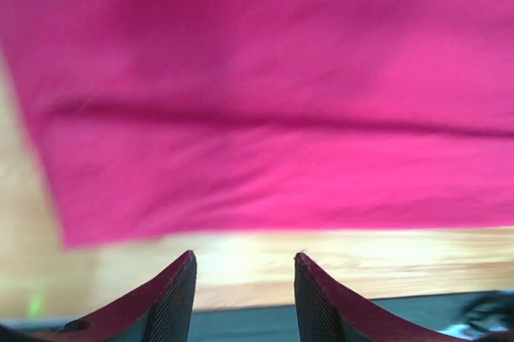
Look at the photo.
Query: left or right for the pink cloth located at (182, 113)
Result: left
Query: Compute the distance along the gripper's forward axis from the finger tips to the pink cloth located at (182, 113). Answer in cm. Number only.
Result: 5.8
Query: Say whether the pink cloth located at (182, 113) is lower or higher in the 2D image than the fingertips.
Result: higher
